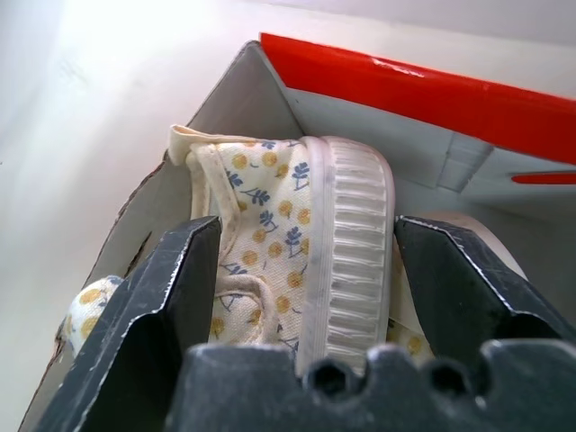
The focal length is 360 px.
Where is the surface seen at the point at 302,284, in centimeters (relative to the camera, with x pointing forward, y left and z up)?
(10.2, -0.6, -2.0)

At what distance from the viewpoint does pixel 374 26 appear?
185 mm

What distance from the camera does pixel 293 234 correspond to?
0.357 ft

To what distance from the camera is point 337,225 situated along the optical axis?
0.10m

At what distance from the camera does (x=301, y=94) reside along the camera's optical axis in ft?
0.40

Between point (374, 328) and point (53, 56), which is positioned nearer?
point (374, 328)

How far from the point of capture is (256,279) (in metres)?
0.10

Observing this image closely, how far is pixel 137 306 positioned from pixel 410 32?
184 mm

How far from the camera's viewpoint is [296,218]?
110 mm

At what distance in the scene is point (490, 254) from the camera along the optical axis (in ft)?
0.23

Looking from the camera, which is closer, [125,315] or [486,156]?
[125,315]

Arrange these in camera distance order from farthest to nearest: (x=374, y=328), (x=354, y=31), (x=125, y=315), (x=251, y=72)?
(x=354, y=31), (x=251, y=72), (x=374, y=328), (x=125, y=315)

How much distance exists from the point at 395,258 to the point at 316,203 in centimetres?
2.8

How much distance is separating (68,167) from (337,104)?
179 millimetres

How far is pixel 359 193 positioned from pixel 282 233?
0.087 ft

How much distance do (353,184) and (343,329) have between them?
0.04 m

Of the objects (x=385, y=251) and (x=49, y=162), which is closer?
(x=385, y=251)

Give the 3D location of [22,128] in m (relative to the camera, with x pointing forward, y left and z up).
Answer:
(0.230, 0.171, 0.057)

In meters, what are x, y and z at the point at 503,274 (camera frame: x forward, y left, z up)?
(0.065, -0.040, -0.011)

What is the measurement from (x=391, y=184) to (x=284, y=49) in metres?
0.05

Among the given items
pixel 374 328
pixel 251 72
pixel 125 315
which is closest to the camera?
pixel 125 315

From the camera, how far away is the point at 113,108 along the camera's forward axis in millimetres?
219

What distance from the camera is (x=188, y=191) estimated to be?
0.13 meters
